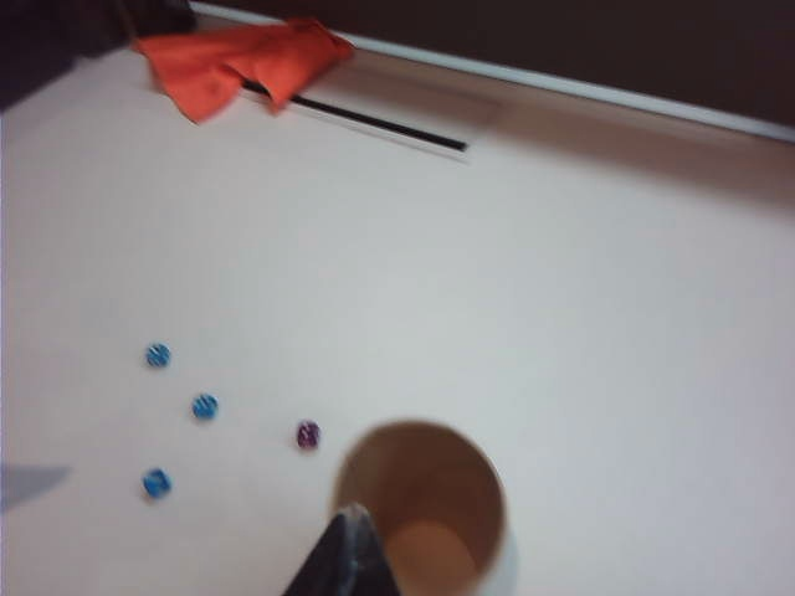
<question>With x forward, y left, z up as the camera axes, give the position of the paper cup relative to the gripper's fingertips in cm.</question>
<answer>(19.6, -2.5, -6.7)</answer>
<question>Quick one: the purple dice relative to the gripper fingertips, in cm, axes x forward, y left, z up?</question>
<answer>(25.3, 5.0, -4.9)</answer>
